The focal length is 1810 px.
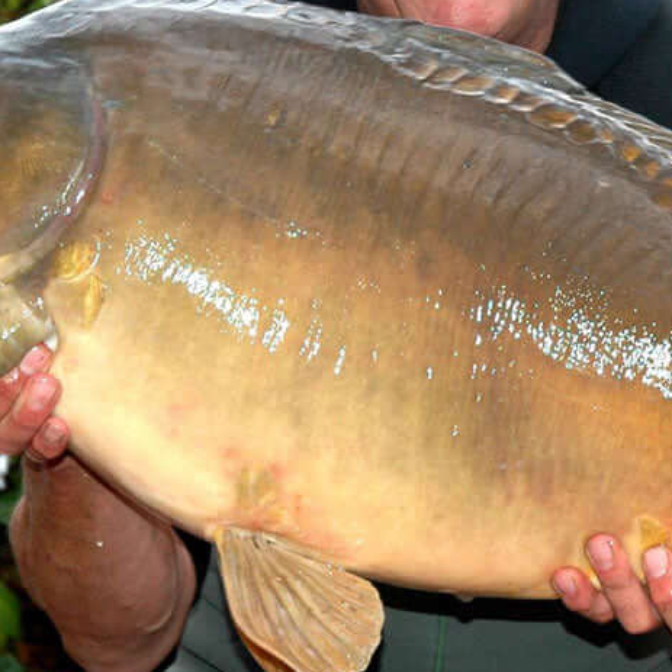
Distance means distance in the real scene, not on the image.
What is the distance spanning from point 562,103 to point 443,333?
32cm

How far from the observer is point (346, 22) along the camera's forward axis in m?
2.06

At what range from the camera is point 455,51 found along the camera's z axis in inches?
81.7

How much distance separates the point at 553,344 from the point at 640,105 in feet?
2.67

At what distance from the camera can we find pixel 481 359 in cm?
195

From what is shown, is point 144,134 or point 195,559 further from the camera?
point 195,559

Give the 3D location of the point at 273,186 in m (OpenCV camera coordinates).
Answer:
(-0.07, -0.16, 1.96)

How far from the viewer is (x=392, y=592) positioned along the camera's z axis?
2.44 m

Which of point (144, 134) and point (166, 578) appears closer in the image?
point (144, 134)

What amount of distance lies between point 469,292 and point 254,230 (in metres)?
0.24

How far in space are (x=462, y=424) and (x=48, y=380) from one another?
1.45ft

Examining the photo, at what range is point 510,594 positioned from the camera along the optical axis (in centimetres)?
201

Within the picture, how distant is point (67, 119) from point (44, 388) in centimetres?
29

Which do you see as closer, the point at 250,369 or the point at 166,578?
the point at 250,369

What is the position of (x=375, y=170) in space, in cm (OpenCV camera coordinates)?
(4, -18, 198)

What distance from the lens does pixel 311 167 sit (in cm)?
197

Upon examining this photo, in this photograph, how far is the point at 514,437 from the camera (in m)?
1.94

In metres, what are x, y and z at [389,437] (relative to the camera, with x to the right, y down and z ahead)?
(0.06, 0.11, 1.93)

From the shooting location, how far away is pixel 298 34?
2.04m

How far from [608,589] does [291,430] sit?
16.2 inches

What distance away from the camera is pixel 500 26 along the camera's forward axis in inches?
103
